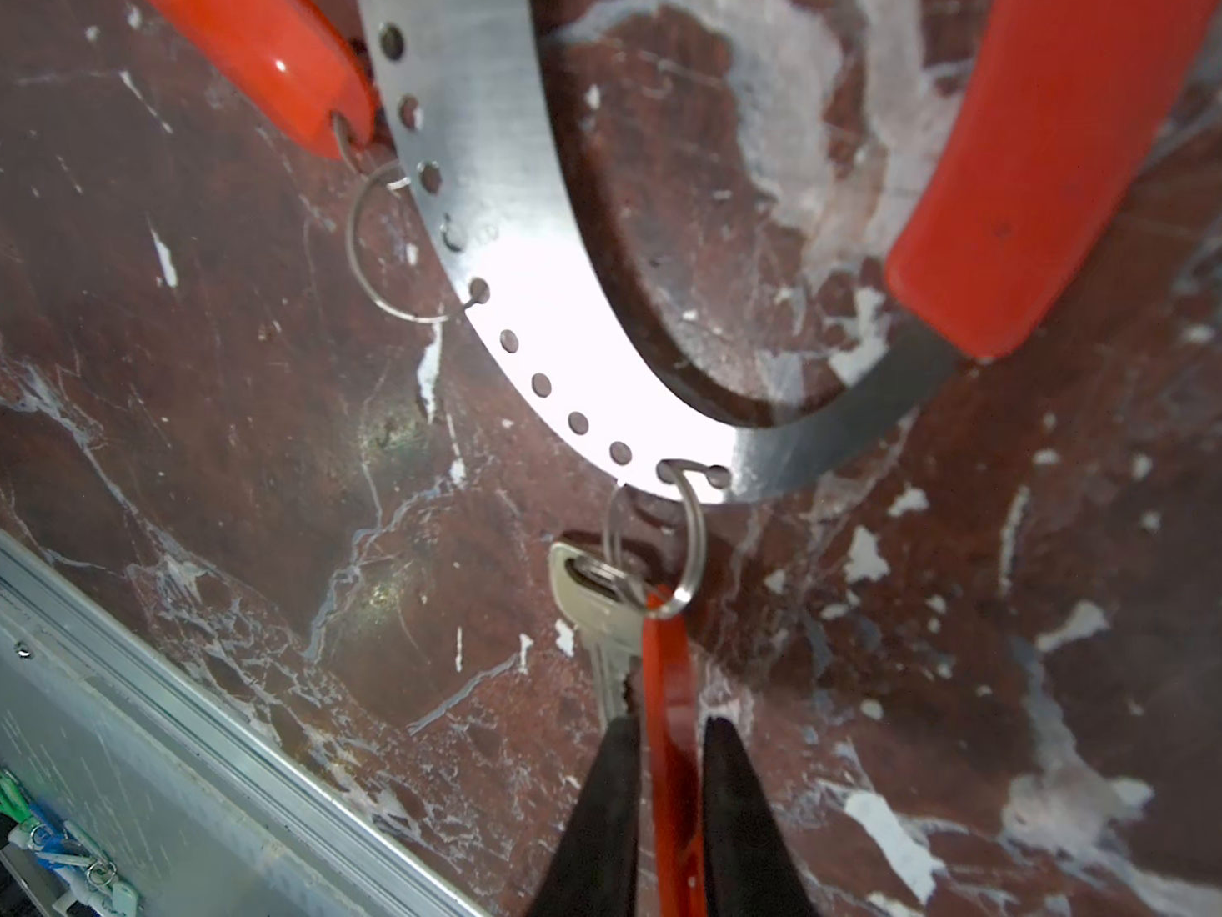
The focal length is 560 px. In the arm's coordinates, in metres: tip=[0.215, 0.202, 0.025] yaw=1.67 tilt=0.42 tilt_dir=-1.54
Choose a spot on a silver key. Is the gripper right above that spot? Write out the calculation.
Silver key: at (609, 623)
Where the gripper would land: (695, 660)
Gap right in the image ≈ -0.016 m
Gap up in the image ≈ 0.008 m
Image right, in the arm's axes = (cos(yaw), sin(yaw)) = (cos(1.67), sin(1.67)) = (-0.099, 0.995)
Image up, in the arm's axes = (-sin(yaw), cos(yaw)) = (-0.995, -0.099)
Move = gap right × image right + gap up × image up = -0.016 × (-0.099, 0.995) + 0.008 × (-0.995, -0.099) = (-0.006, -0.017) m
New position = tip + move = (0.215, 0.202) + (-0.006, -0.017) = (0.209, 0.185) m
Distance to move = √((-0.006)² + (-0.017)²) = 0.018 m
Lined up (within 0.02 m)? 0.018 < 0.02, so yes
